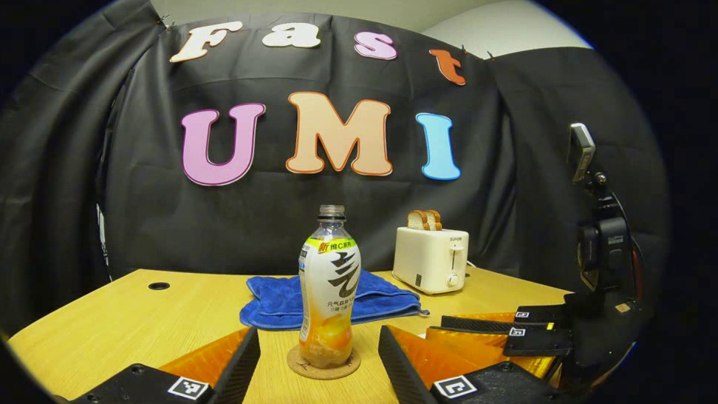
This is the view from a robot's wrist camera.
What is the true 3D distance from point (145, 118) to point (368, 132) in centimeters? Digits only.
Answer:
75.7
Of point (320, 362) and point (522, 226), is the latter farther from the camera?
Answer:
yes
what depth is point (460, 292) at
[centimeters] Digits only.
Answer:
51.7
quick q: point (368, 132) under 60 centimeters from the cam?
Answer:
no
